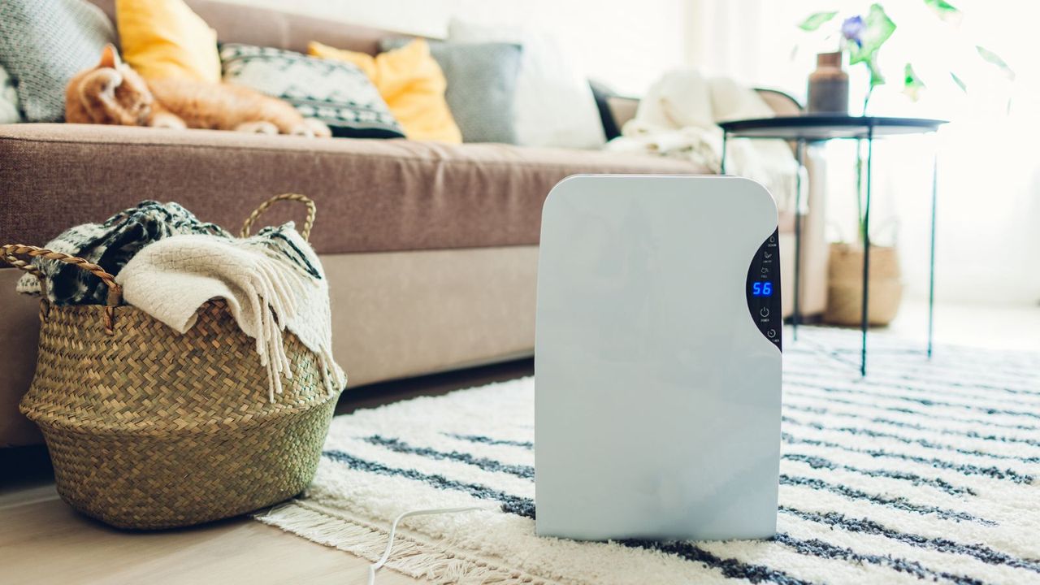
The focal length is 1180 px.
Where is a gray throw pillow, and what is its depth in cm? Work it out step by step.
Position in the image: (314, 88)
Edge pixels: (221, 49), (404, 132)
Apparent size = sqrt((404 - 221)^2 + (132 - 49)^2) = 201 px
Actual size ≈ 38.8 cm
Depth = focal length * actual size / apparent size = 1180 * 38.8 / 201 = 227.8 cm
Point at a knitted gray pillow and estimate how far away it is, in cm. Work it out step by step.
Position in the image: (476, 85)
Edge pixels: (440, 41), (516, 140)
Apparent size = sqrt((516 - 440)^2 + (140 - 41)^2) = 125 px
Actual size ≈ 27.5 cm
Depth = focal length * actual size / apparent size = 1180 * 27.5 / 125 = 259.6 cm
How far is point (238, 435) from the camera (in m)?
1.468
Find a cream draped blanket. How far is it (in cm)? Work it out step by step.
Position in the image: (249, 292)
Edge pixels: (134, 256), (330, 322)
Apparent size = sqrt((330 - 134)^2 + (322 - 256)^2) = 207 px
Actual size ≈ 25.5 cm
Depth = focal length * actual size / apparent size = 1180 * 25.5 / 207 = 145.4 cm
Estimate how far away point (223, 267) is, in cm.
145.2
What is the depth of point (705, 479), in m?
1.409
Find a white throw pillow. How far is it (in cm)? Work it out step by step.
Position in the image: (542, 89)
Edge pixels: (457, 19), (594, 148)
Apparent size = sqrt((594 - 457)^2 + (148 - 19)^2) = 188 px
Actual size ≈ 43.8 cm
Depth = focal length * actual size / apparent size = 1180 * 43.8 / 188 = 274.9 cm
